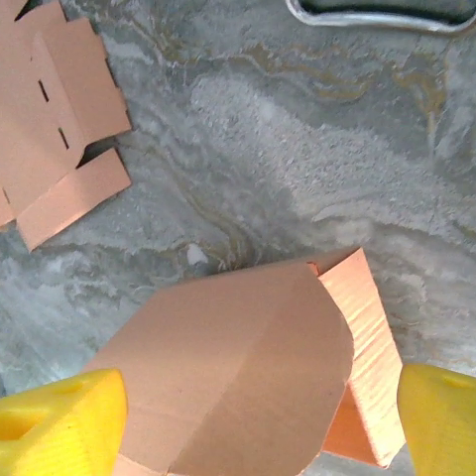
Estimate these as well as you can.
The horizontal offset in the image from the tool tip to the metal handle is 39mm right.
The separation between the fingertips and the paper box at column 255, row 369 measures 53mm.
Looking down the gripper's axis, the fingertips are behind the metal handle by 158mm.
